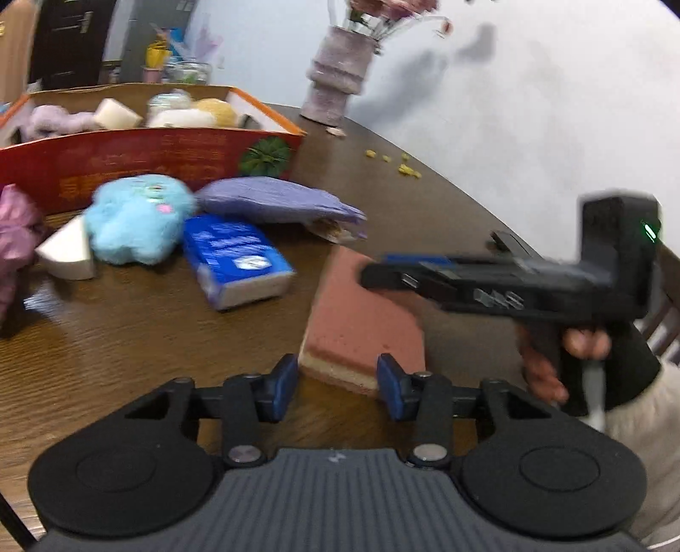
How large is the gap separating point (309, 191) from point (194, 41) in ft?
8.546

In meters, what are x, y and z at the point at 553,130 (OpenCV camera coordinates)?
(0.451, -0.321, 0.499)

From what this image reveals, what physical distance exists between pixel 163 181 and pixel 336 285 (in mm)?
152

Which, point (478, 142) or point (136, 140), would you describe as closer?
point (136, 140)

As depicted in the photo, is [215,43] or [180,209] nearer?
[180,209]

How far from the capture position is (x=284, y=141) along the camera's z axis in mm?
290

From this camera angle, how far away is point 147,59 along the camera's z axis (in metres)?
1.767

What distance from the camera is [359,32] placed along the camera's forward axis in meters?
0.542

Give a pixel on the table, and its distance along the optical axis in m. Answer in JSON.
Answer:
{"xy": [148, 331], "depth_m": 0.158}

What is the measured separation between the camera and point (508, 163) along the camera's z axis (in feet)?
1.957

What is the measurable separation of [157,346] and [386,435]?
0.459 feet

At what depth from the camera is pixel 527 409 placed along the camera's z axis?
7.5 centimetres

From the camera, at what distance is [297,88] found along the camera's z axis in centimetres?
105.9

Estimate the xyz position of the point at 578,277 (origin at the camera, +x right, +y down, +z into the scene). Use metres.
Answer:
(0.132, -0.003, 0.139)

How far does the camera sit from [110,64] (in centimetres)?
258.4

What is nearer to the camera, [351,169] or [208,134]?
[208,134]

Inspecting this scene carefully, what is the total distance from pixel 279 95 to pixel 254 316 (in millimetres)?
1263

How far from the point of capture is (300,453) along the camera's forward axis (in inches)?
2.38

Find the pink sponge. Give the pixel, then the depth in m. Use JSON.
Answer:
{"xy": [361, 314], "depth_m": 0.178}
